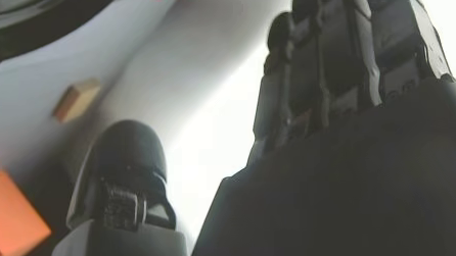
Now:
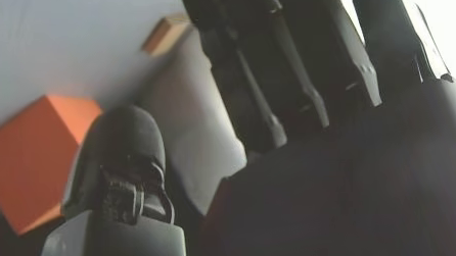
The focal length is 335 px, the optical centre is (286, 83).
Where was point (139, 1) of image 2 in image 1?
[38, 77]
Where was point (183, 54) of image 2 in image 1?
[102, 114]
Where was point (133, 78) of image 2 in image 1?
[47, 143]
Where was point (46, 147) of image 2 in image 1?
out of view
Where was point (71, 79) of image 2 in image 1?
out of view
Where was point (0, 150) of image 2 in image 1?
out of view
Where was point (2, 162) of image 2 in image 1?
out of view
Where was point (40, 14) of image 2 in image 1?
out of view
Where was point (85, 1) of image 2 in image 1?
out of view
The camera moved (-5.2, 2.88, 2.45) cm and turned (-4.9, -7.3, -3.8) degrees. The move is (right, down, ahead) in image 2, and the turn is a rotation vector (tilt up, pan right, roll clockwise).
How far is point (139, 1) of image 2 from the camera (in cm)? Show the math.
In image 1: (38, 77)
Lens distortion: small
Corrected for the turn = (38, 77) rotated by (4.9, 7.3, 3.8) degrees = (99, 36)
Disparity in x = 99 - 139 = -40 px
Pixels from centre = 99 - 286 = -187 px
Depth = (focal length · move right - pixels from centre · move ahead) / disparity = (335 · (-5.2) - (-187) · 2.45) / (-40) = (-1742 - (-458.15)) / (-40) = -1283.85 / (-40) = 32.1 cm
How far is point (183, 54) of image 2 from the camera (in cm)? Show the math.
In image 1: (102, 114)
Lens distortion: small
Corrected for the turn = (102, 114) rotated by (4.9, 7.3, 3.8) degrees = (154, 74)
Disparity in x = 154 - 183 = -29 px
Pixels from centre = 154 - 286 = -132 px
Depth = (focal length · move right - pixels from centre · move ahead) / disparity = (335 · (-5.2) - (-132) · 2.45) / (-29) = (-1742 - (-323.4)) / (-29) = -1418.6 / (-29) = 48.9 cm
